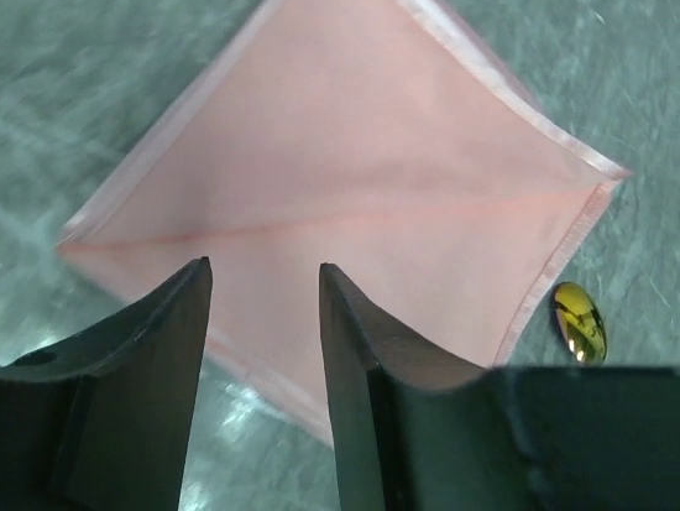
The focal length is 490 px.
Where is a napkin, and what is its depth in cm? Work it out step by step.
Pixel: (359, 196)
Edge pixels: (199, 77), (512, 347)
Apparent span = √((512 - 199)² + (347 - 77)²) = 413 px
Real span ≈ 24.9 cm
Depth = focal length × real span / apparent span = 490 × 24.9 / 413 = 29.5 cm
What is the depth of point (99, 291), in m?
0.230
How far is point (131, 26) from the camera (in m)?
0.240
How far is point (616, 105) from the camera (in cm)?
34.3
